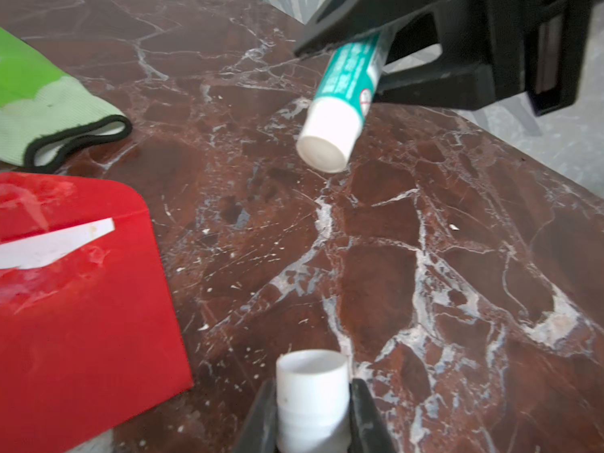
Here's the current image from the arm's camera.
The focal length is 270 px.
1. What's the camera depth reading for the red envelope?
It's roughly 13.5 centimeters from the lens.
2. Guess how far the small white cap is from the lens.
About 6.7 centimeters.
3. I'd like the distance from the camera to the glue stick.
The depth is 10.5 centimeters.
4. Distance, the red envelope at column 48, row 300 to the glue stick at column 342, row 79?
Just about 17.0 centimeters.
